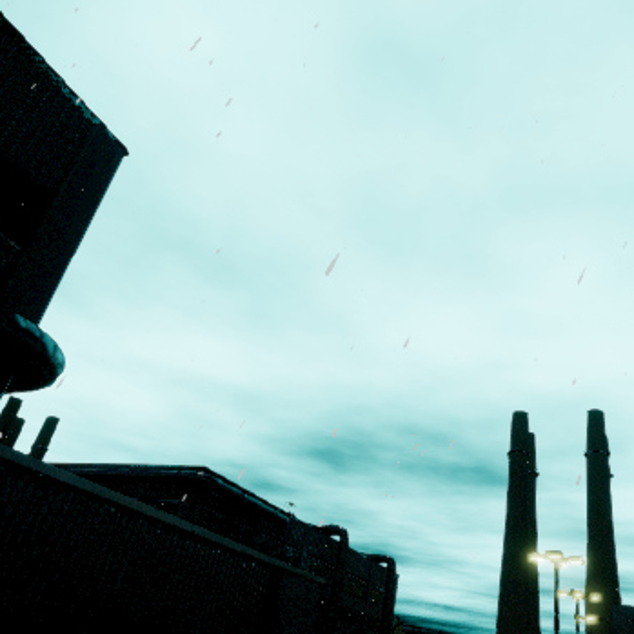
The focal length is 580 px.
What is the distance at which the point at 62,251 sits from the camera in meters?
14.3

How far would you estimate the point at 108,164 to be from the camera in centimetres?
1578

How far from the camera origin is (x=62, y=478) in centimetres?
431

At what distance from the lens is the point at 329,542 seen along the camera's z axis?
5687 centimetres

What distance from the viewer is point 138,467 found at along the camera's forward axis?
44.8m
